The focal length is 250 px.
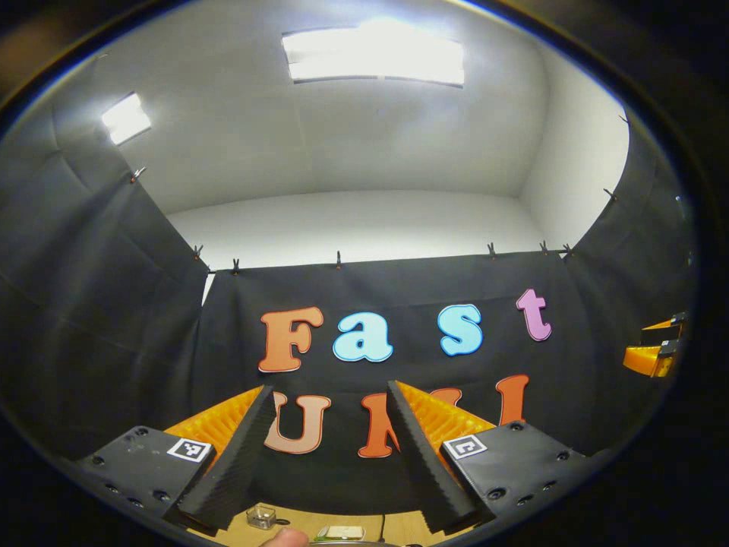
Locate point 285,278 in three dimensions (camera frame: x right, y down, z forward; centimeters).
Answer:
(-26.9, 1.9, 79.3)

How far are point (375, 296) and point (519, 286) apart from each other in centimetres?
54.9

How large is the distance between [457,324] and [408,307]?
169mm

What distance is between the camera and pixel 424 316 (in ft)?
2.393

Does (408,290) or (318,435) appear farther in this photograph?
(408,290)

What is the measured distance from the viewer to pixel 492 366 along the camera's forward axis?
615 millimetres

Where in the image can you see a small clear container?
(261, 516)

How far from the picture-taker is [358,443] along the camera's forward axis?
525mm

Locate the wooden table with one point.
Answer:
(404, 524)

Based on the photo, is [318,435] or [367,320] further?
[367,320]

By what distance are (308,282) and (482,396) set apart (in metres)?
0.695

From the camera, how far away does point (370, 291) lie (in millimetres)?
781

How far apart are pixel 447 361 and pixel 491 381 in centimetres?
16.7

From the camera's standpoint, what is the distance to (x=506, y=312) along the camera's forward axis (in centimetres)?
72.1

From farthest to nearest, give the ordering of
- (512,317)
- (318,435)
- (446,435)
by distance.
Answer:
(512,317) → (318,435) → (446,435)

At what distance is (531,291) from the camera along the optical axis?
2.427 feet

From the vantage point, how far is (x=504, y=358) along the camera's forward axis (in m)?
0.625

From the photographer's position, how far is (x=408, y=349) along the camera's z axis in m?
0.673

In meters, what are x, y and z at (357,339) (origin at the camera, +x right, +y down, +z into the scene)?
(-0.017, 0.222, 0.691)

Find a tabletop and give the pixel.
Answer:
[309, 524]

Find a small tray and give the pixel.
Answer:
(341, 532)
